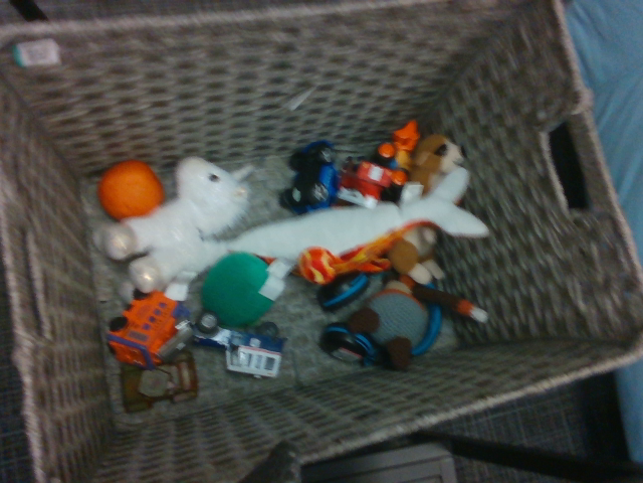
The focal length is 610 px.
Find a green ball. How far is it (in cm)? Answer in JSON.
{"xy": [233, 284], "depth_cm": 87.5}
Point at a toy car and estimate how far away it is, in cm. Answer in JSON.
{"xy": [153, 329], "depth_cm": 82.5}
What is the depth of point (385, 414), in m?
0.606
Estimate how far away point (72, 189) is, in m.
0.819
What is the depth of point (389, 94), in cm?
86.0
